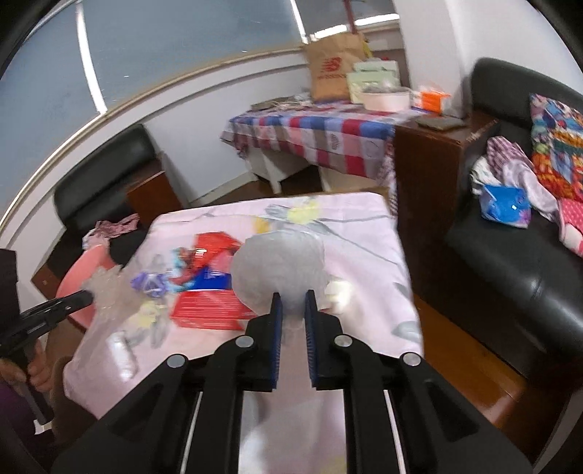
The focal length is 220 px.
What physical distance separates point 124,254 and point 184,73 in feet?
3.870

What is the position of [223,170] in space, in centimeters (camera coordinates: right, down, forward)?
(-52.2, -52.7, 157.5)

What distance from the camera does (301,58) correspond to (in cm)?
135.1

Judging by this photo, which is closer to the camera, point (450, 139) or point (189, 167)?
point (450, 139)

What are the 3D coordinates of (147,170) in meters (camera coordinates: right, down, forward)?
(-0.642, -0.308, 0.806)

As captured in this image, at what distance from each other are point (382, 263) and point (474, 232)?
0.339 meters

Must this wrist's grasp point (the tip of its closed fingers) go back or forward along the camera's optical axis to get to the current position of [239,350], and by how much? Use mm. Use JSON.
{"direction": "back", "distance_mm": 57}

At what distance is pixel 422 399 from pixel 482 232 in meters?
0.504

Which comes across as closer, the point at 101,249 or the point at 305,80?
the point at 101,249

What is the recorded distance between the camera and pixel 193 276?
0.267 metres

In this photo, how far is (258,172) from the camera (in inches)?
61.65

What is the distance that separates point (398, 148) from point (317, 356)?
0.523 meters

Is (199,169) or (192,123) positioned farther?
(199,169)

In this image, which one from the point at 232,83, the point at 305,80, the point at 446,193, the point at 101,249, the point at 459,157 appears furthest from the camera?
the point at 305,80

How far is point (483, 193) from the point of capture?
393mm

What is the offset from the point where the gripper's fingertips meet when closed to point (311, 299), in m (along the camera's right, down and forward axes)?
(0.008, -0.008, -0.021)

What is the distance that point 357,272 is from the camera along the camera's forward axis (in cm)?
24.0

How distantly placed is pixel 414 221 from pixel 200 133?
1433 millimetres

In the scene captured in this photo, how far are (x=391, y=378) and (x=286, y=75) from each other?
1.925 metres

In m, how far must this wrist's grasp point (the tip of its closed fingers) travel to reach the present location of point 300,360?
0.093

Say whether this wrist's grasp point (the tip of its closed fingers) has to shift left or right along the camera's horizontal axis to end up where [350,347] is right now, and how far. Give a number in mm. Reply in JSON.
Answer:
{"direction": "right", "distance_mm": 20}

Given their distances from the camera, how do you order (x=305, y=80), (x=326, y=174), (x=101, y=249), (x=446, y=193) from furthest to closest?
(x=305, y=80)
(x=326, y=174)
(x=101, y=249)
(x=446, y=193)

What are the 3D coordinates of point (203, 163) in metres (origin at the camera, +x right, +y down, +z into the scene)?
(-0.645, -0.558, 1.460)

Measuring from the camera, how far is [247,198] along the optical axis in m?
1.511

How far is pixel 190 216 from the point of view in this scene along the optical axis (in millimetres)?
441

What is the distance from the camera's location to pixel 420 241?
0.535m

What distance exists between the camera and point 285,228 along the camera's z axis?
1.051 ft
